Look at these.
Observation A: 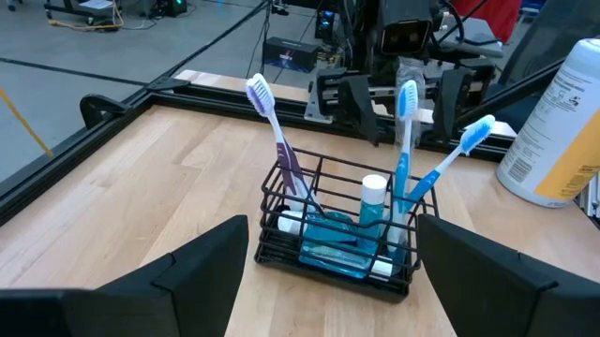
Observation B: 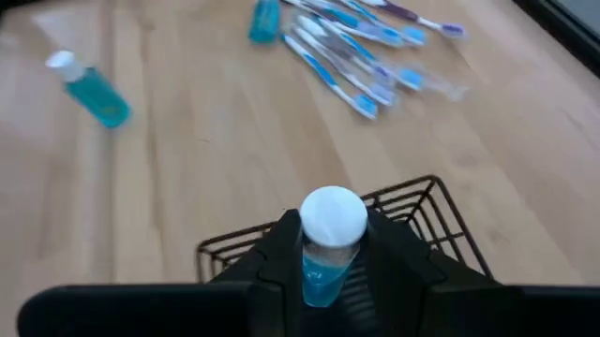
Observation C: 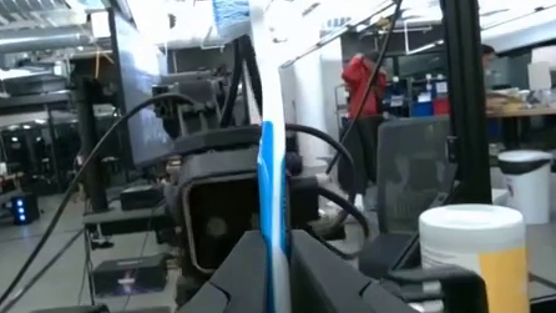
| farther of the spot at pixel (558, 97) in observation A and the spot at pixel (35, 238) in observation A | the spot at pixel (558, 97) in observation A |
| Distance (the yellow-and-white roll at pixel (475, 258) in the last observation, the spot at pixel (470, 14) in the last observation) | 300 mm |
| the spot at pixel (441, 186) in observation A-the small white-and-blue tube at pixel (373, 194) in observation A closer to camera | the small white-and-blue tube at pixel (373, 194) in observation A |
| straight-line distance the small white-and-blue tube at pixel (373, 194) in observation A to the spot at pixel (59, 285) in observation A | 299 mm |
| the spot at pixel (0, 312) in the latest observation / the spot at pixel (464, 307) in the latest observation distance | 3598 mm |
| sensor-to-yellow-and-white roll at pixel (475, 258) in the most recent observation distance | 439 mm |
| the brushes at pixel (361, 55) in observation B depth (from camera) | 364 mm |
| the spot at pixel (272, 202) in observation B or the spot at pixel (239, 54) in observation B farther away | the spot at pixel (239, 54) in observation B |
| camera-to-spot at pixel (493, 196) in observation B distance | 274 mm |
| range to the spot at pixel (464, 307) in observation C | 159 mm |
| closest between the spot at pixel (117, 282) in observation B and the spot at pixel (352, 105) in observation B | the spot at pixel (117, 282) in observation B |
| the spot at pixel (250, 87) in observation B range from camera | 367 mm |
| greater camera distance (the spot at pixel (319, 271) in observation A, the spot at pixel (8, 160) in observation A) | the spot at pixel (8, 160) in observation A |
